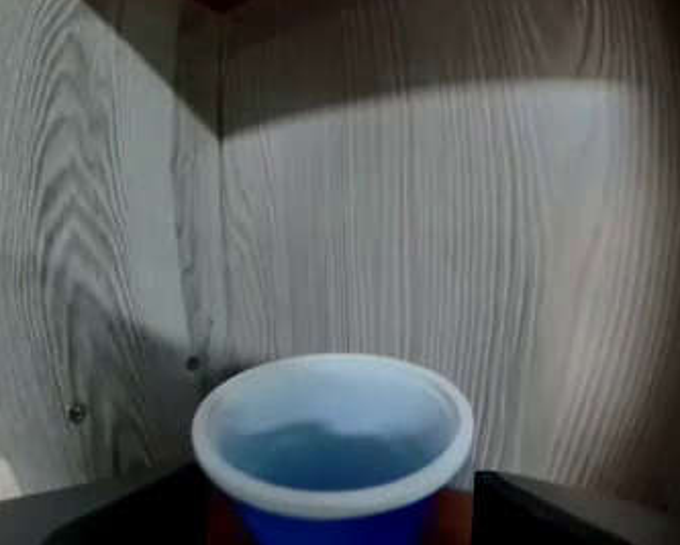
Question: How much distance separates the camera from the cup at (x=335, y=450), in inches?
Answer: 3.4 inches

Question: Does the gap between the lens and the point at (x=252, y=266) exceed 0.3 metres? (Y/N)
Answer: N

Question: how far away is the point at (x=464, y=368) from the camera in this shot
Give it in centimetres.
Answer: 12.3 centimetres

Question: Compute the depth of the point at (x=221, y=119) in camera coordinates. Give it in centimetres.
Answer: 17.0 centimetres

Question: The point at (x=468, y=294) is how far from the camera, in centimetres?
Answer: 12.0 centimetres

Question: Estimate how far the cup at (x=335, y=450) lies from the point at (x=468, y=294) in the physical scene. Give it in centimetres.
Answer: 7.9 centimetres

